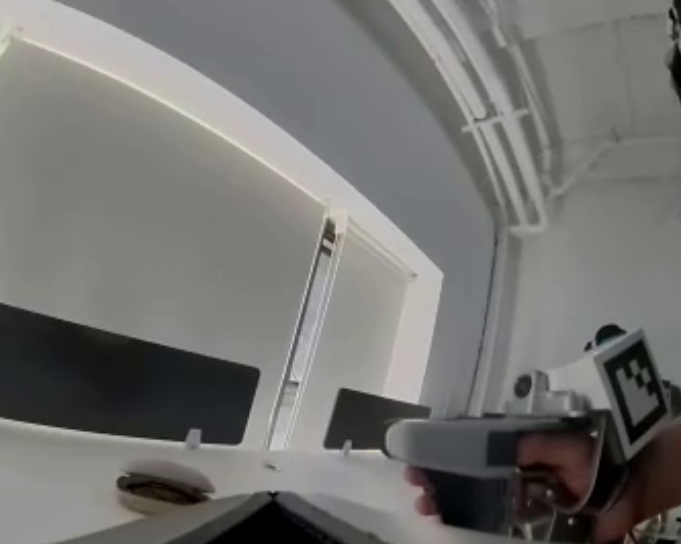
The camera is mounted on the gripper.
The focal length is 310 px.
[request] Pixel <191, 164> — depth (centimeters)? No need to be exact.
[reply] approximately 95 centimetres
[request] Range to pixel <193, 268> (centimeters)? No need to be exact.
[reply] approximately 91 centimetres
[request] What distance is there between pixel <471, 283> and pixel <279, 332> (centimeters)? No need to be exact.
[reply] approximately 179 centimetres
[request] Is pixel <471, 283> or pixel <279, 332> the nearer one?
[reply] pixel <279, 332>
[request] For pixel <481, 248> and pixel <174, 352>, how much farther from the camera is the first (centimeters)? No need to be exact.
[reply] approximately 206 centimetres
